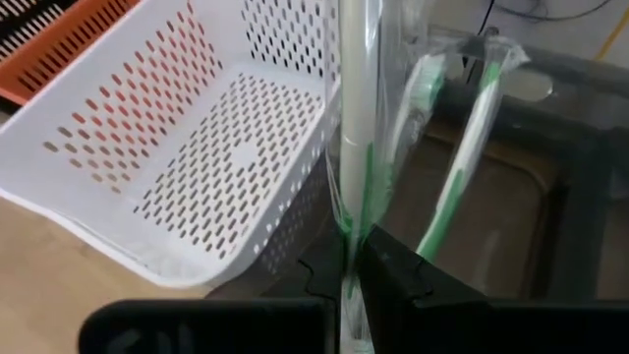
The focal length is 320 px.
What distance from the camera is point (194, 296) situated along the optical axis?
192 mm

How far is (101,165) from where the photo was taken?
0.687ft

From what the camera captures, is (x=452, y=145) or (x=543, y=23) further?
(x=543, y=23)

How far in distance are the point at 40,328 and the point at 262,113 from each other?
0.20 meters

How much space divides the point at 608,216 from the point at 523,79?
3.70 inches

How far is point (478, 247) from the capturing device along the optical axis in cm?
19.5

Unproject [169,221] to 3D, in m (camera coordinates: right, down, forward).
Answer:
(-0.101, 0.029, 0.220)

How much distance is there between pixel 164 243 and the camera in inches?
8.37

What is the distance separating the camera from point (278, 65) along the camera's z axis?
0.27 metres

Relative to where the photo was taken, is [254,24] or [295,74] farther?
[295,74]

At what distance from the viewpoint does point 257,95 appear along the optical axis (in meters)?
0.27

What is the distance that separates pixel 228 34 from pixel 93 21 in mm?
124

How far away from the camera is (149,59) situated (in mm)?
218

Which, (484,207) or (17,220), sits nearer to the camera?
(484,207)

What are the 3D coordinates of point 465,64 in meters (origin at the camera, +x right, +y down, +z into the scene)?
(0.080, -0.061, 0.170)

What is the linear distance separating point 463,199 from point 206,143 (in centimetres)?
19.1

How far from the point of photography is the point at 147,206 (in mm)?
230
